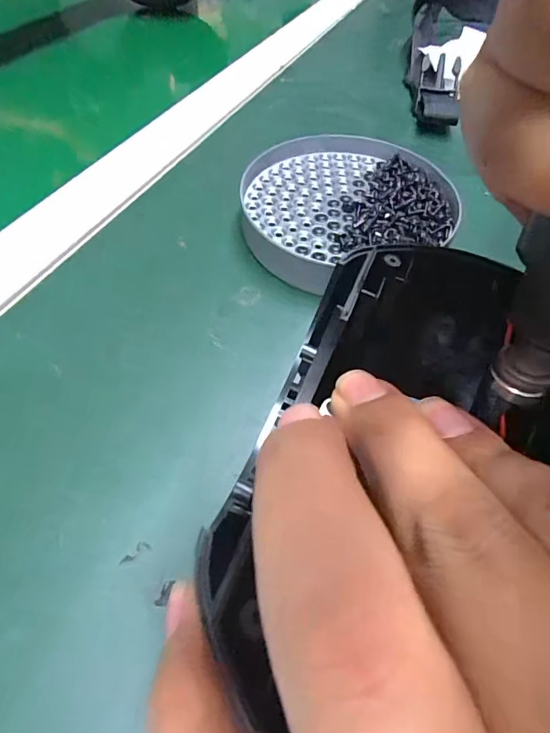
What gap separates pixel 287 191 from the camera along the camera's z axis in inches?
9.54

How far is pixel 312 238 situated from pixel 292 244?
11 millimetres

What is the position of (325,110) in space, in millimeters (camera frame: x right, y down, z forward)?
(37, -192, 319)

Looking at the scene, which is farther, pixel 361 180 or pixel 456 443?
pixel 361 180

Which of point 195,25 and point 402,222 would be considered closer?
point 402,222

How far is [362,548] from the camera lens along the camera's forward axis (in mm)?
57

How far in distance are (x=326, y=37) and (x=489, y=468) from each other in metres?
0.440

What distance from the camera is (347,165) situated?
257 millimetres

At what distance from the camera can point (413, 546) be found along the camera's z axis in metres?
0.078

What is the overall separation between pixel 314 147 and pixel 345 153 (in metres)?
0.020

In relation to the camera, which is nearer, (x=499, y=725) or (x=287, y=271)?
(x=499, y=725)

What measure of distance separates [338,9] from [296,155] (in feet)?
1.144

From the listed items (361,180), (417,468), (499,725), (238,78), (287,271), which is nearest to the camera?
(499,725)

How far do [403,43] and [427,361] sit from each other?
38.5 centimetres

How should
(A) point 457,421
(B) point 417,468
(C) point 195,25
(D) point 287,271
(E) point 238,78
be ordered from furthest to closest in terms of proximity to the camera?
(C) point 195,25 → (E) point 238,78 → (D) point 287,271 → (A) point 457,421 → (B) point 417,468

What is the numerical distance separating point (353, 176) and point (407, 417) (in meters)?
0.193

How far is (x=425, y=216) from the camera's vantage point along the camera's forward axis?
0.738 feet

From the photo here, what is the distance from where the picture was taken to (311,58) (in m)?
0.367

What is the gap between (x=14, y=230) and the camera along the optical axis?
0.228 metres

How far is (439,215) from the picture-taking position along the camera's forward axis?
0.741 feet

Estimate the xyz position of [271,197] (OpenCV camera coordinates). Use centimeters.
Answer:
(-0.2, -9.3, 24.0)

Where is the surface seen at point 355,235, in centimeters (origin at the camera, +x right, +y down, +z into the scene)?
(4.0, -6.6, 21.7)

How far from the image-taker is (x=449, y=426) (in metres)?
0.112
